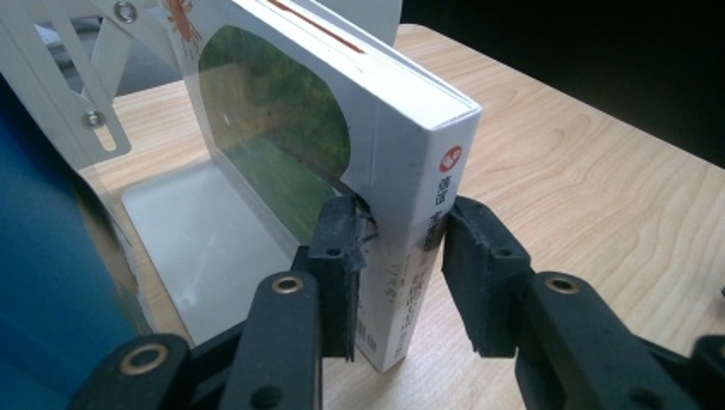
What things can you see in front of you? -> White book, metal stand, blue object, wooden table
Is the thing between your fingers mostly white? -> Yes, mostly white
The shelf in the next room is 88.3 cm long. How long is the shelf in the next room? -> 88.3 cm
Quick one: the white book at <428, 154> or point <216, 207>, which is farther out from the camera? -> Point <216, 207>
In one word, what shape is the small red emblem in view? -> Round
